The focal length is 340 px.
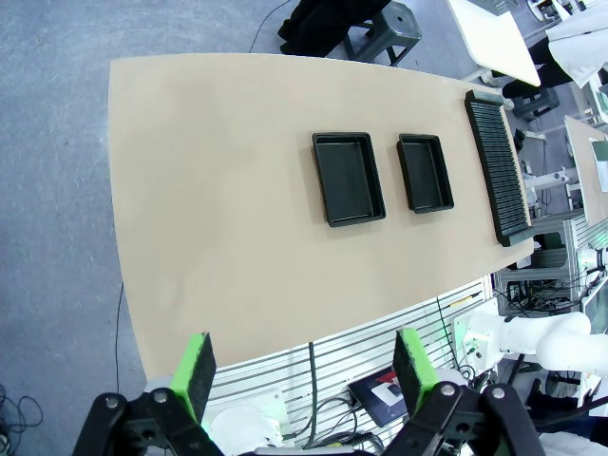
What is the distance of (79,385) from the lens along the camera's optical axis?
3.676 feet

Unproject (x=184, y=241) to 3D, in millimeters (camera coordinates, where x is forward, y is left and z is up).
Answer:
(560, 203, -15)

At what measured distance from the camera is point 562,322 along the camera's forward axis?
727mm

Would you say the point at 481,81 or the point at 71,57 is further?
the point at 481,81

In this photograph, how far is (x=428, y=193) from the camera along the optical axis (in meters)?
0.81

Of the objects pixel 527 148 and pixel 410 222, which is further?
pixel 527 148

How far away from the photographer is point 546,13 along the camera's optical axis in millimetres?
3466

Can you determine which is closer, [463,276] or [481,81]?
[463,276]

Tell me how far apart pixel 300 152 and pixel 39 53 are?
1498mm

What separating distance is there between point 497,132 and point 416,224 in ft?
1.62

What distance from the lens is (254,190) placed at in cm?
62.1

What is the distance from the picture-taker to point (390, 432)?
33.43 inches

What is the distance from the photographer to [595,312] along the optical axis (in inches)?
61.04

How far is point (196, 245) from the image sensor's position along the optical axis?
0.57m

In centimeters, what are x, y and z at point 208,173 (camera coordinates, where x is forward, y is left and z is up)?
(58.8, 17.0, 10.6)

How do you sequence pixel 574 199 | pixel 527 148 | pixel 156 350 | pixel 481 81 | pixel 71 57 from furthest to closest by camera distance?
pixel 574 199, pixel 527 148, pixel 481 81, pixel 71 57, pixel 156 350

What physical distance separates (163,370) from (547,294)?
2.76 meters

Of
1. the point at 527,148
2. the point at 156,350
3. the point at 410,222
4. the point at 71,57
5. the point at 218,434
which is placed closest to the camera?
the point at 156,350

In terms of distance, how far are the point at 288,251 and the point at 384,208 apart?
0.23 meters

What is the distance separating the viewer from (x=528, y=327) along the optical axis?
0.82 m

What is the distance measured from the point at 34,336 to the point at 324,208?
131.2 cm

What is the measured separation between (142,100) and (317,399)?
2.517 ft

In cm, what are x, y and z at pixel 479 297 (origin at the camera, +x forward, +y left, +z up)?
(104.6, -59.4, -22.0)
